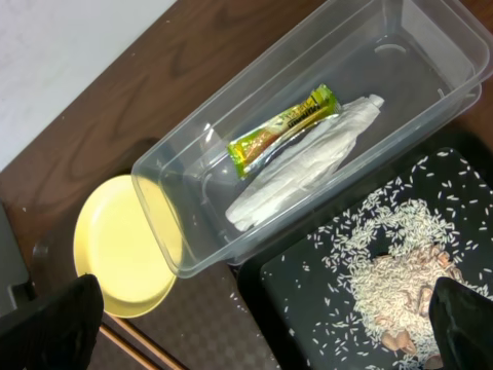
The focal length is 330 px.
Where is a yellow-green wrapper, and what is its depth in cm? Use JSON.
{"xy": [320, 106], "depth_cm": 35.3}
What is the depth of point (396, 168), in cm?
33.7
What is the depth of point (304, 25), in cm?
28.6
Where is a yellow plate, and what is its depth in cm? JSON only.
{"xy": [117, 253], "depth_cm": 46.3}
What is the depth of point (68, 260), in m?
0.500
